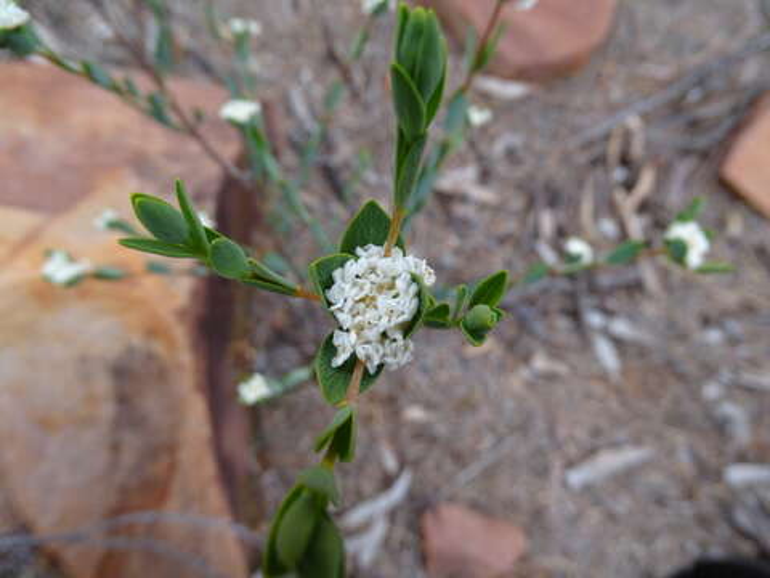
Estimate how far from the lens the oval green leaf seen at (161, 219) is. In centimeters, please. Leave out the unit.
11.5
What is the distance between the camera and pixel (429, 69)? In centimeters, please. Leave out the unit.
10.6
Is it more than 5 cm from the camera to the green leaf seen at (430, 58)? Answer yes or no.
yes
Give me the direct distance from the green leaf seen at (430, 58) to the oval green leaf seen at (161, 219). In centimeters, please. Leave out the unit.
4.5
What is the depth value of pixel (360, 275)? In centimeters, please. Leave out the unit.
12.0
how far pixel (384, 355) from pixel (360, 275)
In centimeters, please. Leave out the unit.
1.3
